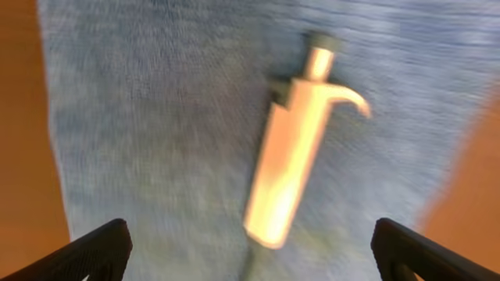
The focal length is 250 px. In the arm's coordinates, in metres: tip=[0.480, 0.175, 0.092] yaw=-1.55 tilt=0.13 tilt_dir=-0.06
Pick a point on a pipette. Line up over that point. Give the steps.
Pipette: at (293, 168)
Going straight down, the gripper lands at: (252, 149)
Error right in the image ≈ 0.027 m
Error up in the image ≈ -0.007 m
Image right, in the arm's axes = (cos(yaw), sin(yaw)) = (cos(-1.55), sin(-1.55)) = (0.021, -1.000)
Image up, in the arm's axes = (-sin(yaw), cos(yaw)) = (1.000, 0.021)
Move = error right × image right + error up × image up = 0.027 × (0.021, -1.000) + (-0.007) × (1.000, 0.021) = (-0.006, -0.027) m
Target = tip + move = (0.480, 0.175) + (-0.006, -0.027) = (0.474, 0.148) m
Distance to move = √((-0.006)² + (-0.027)²) = 0.028 m
Lined up before moving (within 0.02 m)? 0.028 ≥ 0.02, so no
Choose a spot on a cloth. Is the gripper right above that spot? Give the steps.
Cloth: at (156, 117)
Going straight down, the gripper lands at: (252, 149)
Error right in the image ≈ -0.068 m
Error up in the image ≈ 0.023 m
Image right, in the arm's axes = (cos(yaw), sin(yaw)) = (cos(-1.55), sin(-1.55)) = (0.021, -1.000)
Image up, in the arm's axes = (-sin(yaw), cos(yaw)) = (1.000, 0.021)
Move = error right × image right + error up × image up = -0.068 × (0.021, -1.000) + 0.023 × (1.000, 0.021) = (0.022, 0.068) m
Target = tip + move = (0.480, 0.175) + (0.022, 0.068) = (0.502, 0.243) m
Distance to move = √(0.022² + 0.068²) = 0.071 m
Lined up (within 0.02 m)? 0.071 ≥ 0.02, so no
